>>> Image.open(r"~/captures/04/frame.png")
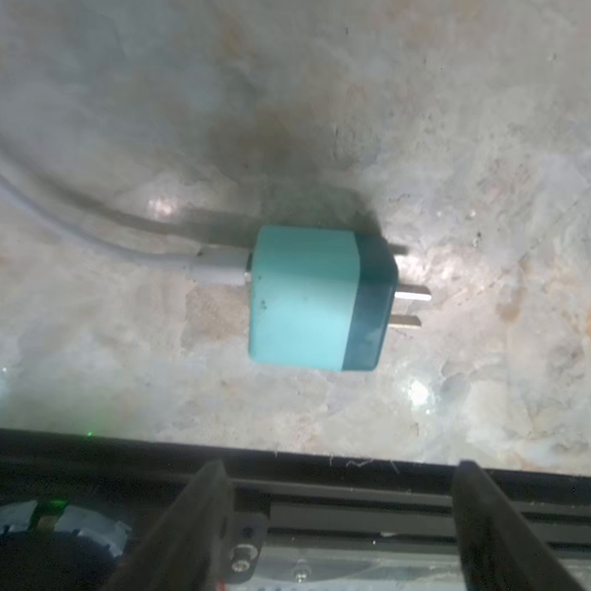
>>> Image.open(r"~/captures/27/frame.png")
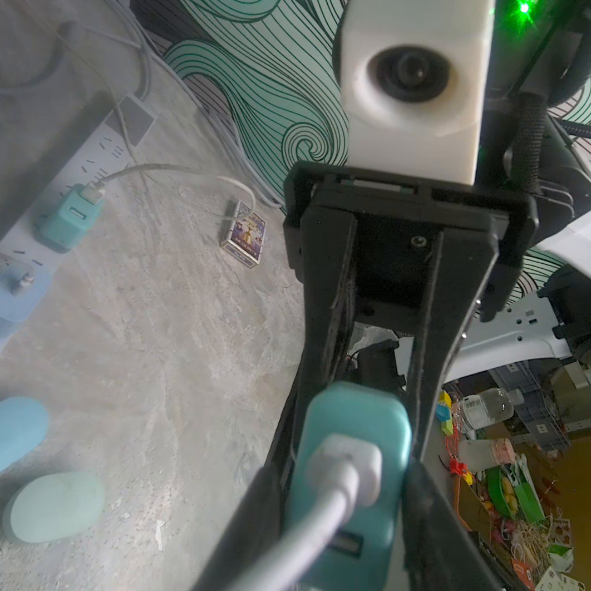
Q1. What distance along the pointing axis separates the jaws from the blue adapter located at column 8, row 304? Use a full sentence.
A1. Along the gripper's pointing direction, the blue adapter located at column 8, row 304 lies ahead of the fingertips by 6.0 inches.

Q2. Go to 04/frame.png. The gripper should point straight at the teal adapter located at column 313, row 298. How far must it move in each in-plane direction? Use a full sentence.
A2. Before approaching the teal adapter located at column 313, row 298, the arm must first move 0.3 inches to the left and 0.9 inches up.

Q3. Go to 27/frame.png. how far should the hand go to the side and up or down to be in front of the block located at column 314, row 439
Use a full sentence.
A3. Aligning the claw with the block located at column 314, row 439 in the tool frame takes 0.2 inches to the left and 0.5 inches up.

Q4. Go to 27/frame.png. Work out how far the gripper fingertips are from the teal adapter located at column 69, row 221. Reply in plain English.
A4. Distance from the fingertips to the teal adapter located at column 69, row 221: 12.4 inches.

